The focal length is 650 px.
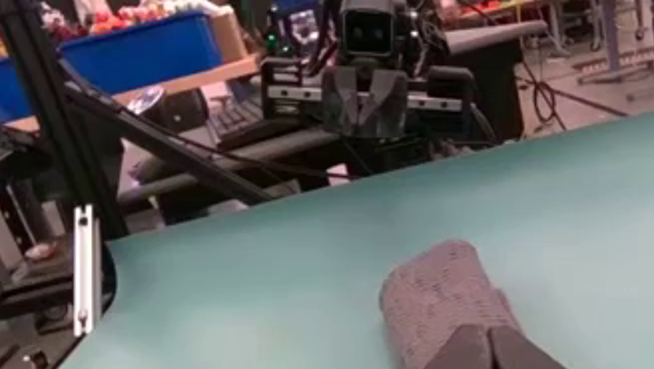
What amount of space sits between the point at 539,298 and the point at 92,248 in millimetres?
515

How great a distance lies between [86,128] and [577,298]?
0.628m

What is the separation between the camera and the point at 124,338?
652mm

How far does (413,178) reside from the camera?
89.7 centimetres

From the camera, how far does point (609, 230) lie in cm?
58.7

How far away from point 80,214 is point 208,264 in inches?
6.14

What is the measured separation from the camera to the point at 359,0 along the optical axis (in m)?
0.574

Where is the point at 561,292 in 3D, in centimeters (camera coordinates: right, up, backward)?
(18.7, -8.5, -49.2)

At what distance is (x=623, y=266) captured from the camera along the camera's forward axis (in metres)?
0.504

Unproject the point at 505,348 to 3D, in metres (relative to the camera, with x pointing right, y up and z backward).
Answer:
(0.026, -0.024, -0.090)

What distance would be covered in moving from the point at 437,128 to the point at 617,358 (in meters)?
0.295

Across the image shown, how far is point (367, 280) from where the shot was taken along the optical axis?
626 millimetres

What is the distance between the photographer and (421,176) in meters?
0.897

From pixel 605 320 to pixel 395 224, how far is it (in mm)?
355

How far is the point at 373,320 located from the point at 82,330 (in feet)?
1.075

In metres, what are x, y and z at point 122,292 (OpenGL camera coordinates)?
(-0.238, -0.129, -0.795)

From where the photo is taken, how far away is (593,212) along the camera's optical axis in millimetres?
637

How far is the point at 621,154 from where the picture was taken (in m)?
0.799
